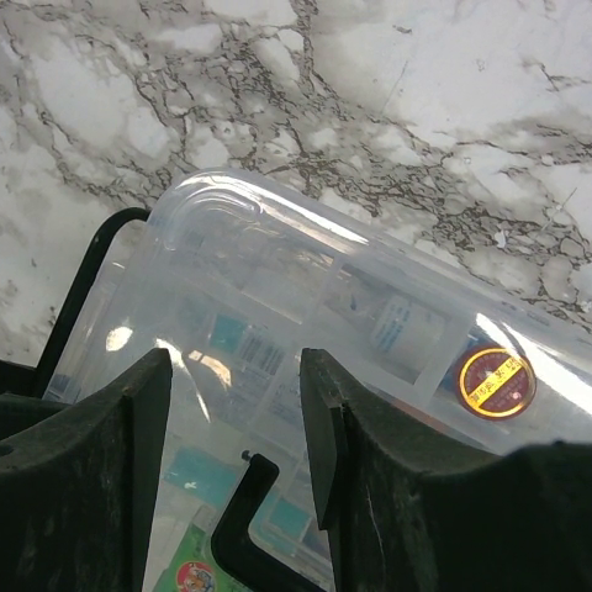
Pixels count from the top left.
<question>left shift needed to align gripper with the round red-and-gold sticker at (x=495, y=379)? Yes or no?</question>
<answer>No</answer>
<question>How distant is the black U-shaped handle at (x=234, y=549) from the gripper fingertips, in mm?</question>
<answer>66 mm in a straight line.</answer>
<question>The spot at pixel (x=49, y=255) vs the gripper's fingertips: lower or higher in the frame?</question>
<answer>In the frame, the spot at pixel (x=49, y=255) appears higher than the gripper's fingertips.</answer>
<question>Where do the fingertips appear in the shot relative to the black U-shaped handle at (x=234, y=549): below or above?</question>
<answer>In the shot, the fingertips are above the black U-shaped handle at (x=234, y=549).</answer>
